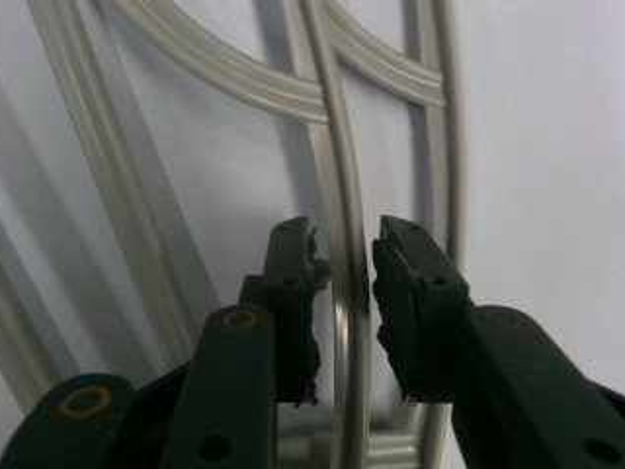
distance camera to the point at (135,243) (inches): 4.5
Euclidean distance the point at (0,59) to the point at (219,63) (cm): 6.1
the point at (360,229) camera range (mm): 97
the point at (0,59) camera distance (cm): 10.5
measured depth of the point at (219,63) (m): 0.089
